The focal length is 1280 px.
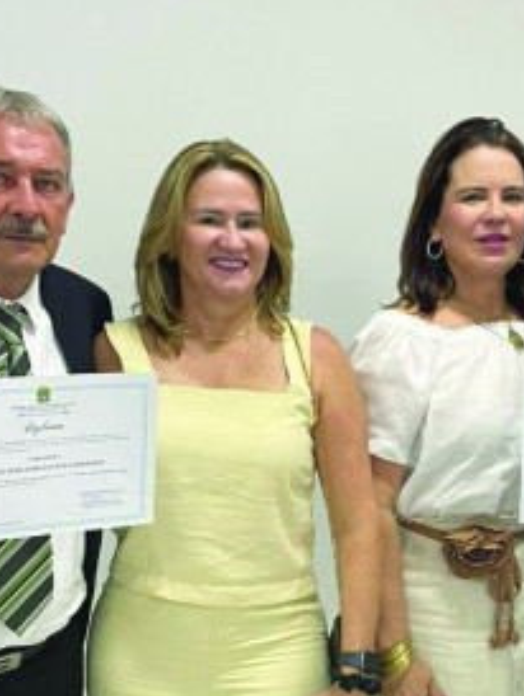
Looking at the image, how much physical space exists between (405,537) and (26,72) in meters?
1.29

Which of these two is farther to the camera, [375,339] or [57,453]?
[375,339]

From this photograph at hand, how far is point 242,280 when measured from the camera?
1.89 metres

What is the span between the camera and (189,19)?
9.23 feet

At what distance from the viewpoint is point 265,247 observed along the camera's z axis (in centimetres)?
191

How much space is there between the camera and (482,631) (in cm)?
208

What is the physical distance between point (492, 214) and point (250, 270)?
432mm

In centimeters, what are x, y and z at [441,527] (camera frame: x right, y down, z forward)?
(30, 30, 210)

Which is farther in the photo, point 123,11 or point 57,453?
point 123,11

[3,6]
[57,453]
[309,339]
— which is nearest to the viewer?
[57,453]

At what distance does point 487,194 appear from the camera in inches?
81.9

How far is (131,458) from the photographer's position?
1733mm

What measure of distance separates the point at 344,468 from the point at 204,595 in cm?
29

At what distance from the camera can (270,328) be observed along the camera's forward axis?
1973 mm

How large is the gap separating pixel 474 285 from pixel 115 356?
24.5 inches

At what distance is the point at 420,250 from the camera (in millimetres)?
2181

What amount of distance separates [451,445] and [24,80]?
126 cm

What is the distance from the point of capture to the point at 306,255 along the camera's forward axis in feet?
9.58

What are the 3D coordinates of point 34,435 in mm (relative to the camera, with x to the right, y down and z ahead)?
(-290, 114, 1658)

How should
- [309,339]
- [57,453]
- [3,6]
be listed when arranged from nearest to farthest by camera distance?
[57,453], [309,339], [3,6]

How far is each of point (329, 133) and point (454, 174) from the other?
825mm

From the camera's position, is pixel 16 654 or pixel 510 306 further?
pixel 510 306

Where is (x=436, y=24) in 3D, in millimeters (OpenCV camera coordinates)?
(394, -719, 2955)
